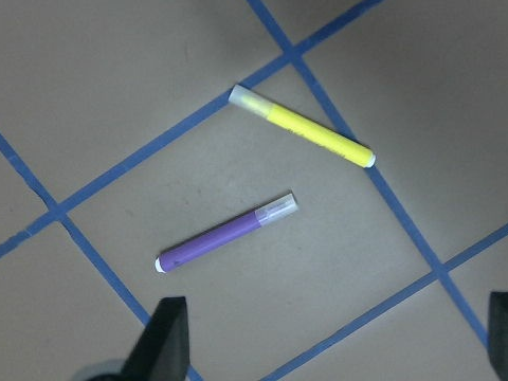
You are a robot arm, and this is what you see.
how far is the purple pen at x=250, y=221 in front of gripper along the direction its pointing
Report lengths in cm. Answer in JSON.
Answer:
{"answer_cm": 25.3}
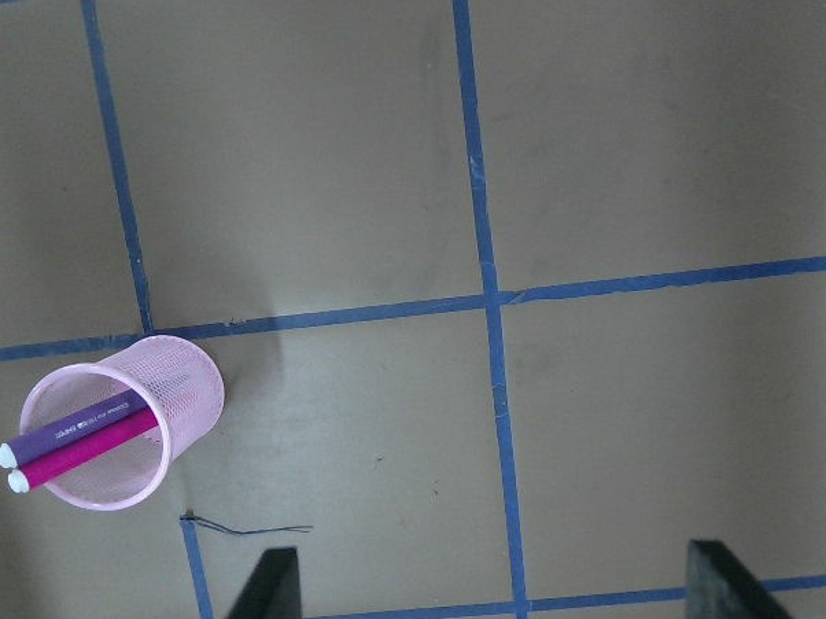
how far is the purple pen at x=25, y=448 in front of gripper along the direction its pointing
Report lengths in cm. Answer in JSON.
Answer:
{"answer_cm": 19.4}
